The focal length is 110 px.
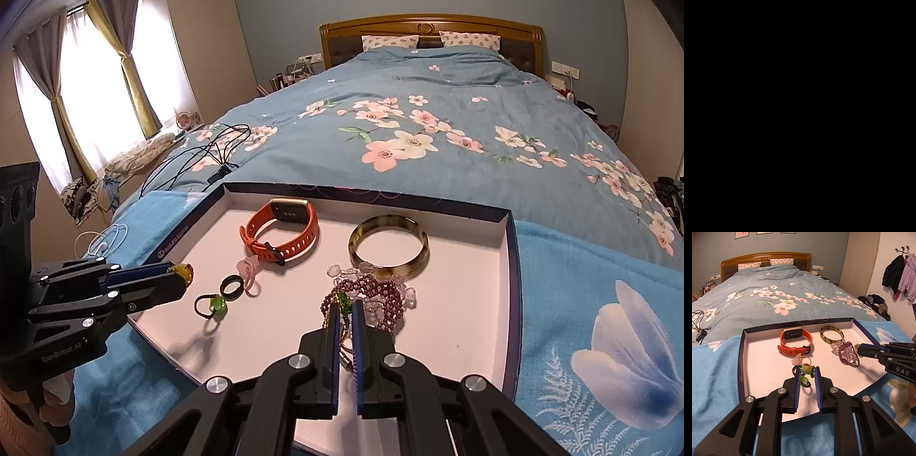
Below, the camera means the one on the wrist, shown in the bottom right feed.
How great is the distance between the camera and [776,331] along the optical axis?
0.230 metres

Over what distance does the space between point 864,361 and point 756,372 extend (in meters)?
0.225

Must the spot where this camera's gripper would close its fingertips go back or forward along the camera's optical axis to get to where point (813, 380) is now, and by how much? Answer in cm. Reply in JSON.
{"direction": "forward", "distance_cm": 3.9}

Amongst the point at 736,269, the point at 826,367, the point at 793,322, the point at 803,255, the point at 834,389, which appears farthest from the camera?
the point at 803,255

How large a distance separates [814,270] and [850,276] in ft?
2.668

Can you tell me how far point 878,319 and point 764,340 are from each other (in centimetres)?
73.2

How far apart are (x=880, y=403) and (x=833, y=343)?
0.162 meters

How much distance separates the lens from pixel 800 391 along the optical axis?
155 mm

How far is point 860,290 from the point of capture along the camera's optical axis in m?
1.692

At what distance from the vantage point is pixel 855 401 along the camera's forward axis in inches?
2.71

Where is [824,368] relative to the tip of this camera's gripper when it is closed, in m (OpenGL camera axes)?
(0.034, -0.012, -0.060)

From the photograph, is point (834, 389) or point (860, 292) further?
point (860, 292)

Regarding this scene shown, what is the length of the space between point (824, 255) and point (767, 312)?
2.240 meters

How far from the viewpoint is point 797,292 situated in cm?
75.5

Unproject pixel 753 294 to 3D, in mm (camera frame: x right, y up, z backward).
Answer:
(-289, 279, -503)

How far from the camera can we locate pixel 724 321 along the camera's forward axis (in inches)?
13.62

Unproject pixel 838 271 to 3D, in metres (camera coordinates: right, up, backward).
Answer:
(0.813, 1.734, -2.008)

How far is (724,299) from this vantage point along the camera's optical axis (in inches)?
22.05

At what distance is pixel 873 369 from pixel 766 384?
21.8cm

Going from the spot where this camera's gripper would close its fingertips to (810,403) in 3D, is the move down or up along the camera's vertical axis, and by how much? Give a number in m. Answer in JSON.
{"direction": "down", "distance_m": 0.056}

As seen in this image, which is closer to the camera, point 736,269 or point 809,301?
point 809,301

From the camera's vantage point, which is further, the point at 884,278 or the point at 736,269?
the point at 736,269

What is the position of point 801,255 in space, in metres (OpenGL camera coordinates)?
(-0.058, 1.728, -1.530)

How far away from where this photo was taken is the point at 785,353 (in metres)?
0.199

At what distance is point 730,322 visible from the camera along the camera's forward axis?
34.3 centimetres

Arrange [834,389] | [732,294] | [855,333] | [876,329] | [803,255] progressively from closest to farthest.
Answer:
[834,389] → [855,333] → [876,329] → [732,294] → [803,255]

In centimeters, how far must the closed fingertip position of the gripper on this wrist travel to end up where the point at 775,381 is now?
6.5
